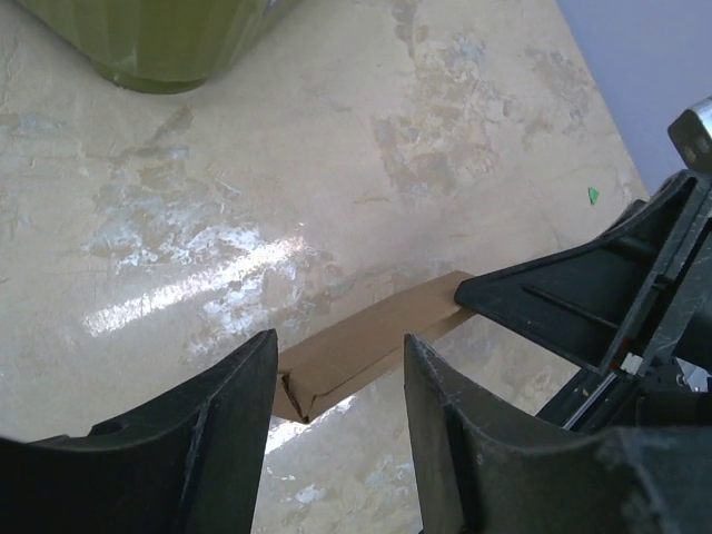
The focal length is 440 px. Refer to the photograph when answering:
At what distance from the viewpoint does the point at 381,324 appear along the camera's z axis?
0.763 feet

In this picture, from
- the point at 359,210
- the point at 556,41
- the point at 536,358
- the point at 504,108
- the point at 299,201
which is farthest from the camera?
the point at 556,41

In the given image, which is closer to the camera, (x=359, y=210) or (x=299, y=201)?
(x=299, y=201)

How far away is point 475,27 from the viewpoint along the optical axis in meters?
0.472

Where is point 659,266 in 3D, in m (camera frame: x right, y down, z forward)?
(0.131, -0.002, 0.189)

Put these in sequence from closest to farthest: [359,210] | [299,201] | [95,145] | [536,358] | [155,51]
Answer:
[155,51] < [95,145] < [299,201] < [359,210] < [536,358]

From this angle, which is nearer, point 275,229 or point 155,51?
point 155,51

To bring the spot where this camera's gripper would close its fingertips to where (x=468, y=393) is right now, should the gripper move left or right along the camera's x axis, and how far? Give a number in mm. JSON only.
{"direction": "right", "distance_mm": 31}

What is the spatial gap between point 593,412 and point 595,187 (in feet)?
0.858

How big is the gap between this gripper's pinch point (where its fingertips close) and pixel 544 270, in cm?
12.6

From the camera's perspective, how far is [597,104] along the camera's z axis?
0.565 m

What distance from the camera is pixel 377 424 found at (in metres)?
0.309

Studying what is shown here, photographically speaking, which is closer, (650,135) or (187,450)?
(187,450)

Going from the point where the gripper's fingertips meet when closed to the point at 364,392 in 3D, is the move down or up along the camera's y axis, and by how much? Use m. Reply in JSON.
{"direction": "down", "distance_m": 0.062}

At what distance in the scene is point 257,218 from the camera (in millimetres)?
299

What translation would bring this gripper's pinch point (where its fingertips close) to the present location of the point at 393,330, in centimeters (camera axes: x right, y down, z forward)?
(2.4, 0.7, 7.5)

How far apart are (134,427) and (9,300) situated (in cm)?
21.2

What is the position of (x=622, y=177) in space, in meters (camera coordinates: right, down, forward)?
(0.334, -0.120, 0.553)

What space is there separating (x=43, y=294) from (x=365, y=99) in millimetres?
274

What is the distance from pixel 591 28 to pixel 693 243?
1.811ft

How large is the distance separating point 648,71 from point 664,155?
113 millimetres

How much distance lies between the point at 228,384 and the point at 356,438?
0.224 meters

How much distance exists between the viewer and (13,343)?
0.721 ft

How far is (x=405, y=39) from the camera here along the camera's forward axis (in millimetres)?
412

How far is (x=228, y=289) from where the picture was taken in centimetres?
27.9

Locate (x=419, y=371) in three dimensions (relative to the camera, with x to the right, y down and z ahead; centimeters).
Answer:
(1.4, 2.5, 10.7)

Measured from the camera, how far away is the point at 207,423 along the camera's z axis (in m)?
0.078
